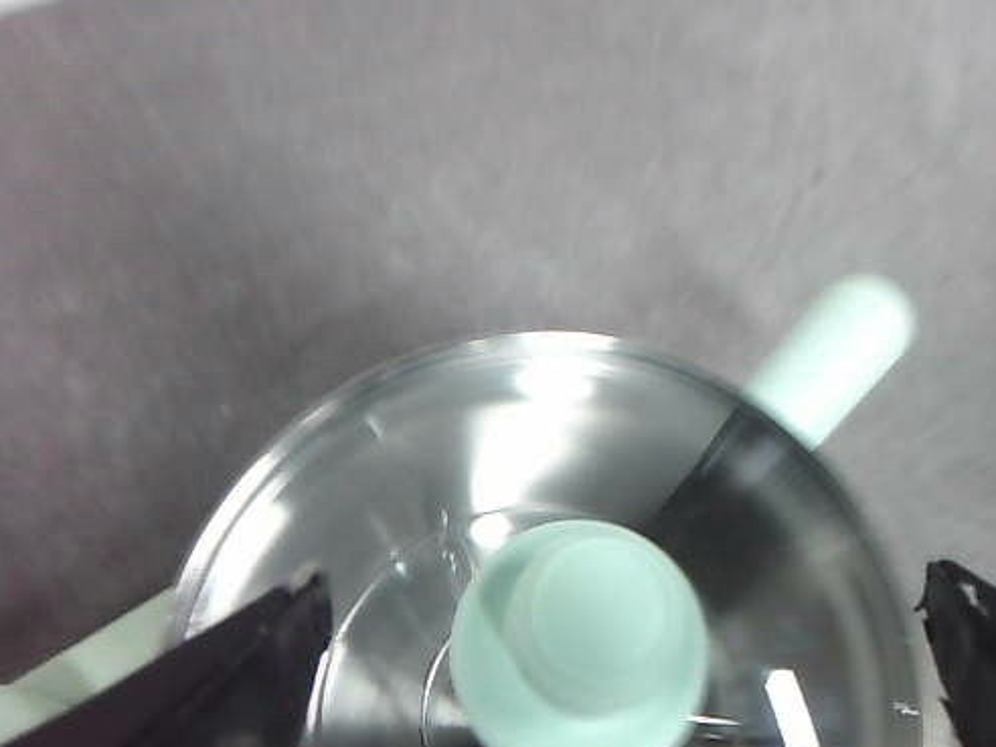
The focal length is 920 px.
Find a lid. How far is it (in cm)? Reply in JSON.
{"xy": [422, 472], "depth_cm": 22.7}
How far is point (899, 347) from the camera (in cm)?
29.1
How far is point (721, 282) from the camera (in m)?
0.432
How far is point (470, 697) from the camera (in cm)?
16.9
